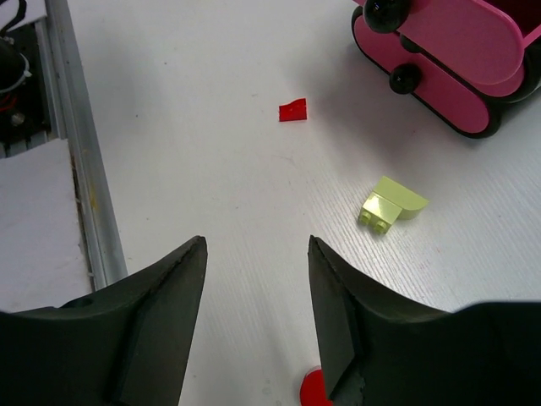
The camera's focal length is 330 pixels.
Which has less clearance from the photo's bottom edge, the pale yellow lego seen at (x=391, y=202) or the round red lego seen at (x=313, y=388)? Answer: The round red lego.
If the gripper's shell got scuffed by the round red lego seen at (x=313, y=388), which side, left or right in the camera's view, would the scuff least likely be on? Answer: Left.
